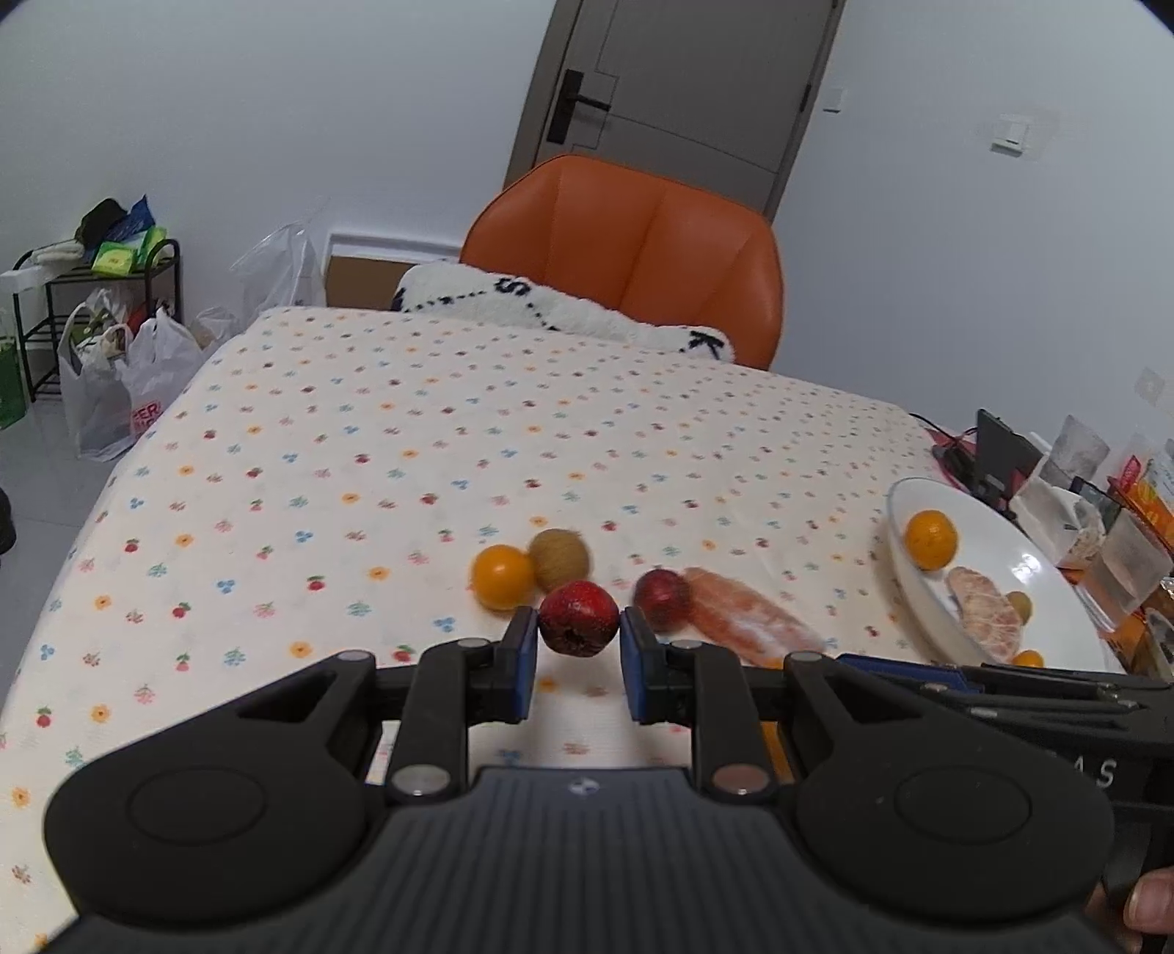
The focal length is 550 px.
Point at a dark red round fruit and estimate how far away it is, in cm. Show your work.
Position in the image: (578, 624)
Opposite edges: (579, 580), (579, 657)
Apparent size = 657 - 580 = 77 px
True size: about 2.3 cm
Depth = focal length * true size / apparent size = 550 * 2.3 / 77 = 16.4 cm
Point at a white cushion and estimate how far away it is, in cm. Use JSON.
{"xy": [558, 309], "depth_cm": 70.4}
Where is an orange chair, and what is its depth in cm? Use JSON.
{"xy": [632, 243], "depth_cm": 76.8}
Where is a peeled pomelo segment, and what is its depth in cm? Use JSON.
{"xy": [749, 621], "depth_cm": 21.3}
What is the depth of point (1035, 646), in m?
0.267
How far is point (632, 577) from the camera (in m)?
0.244
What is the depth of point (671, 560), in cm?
25.9
